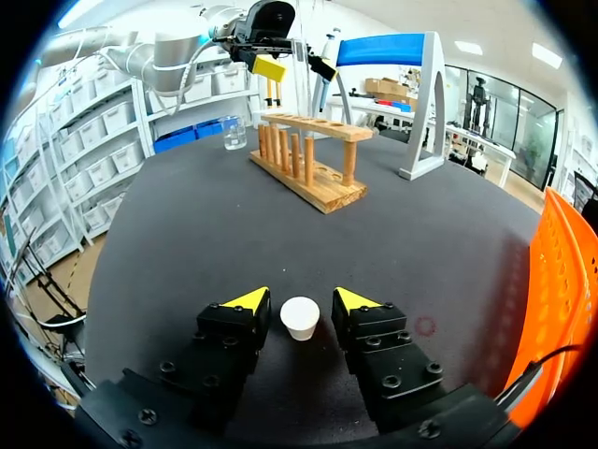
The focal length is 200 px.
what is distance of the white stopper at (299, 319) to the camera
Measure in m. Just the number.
0.096
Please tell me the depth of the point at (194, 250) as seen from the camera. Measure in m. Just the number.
0.175
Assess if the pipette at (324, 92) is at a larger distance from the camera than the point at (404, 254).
yes
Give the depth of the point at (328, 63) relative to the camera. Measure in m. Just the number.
0.219
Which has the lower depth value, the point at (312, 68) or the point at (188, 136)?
point at (312, 68)
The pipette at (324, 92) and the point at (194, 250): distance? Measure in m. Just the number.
0.421
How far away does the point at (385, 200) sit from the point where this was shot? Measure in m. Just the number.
0.235
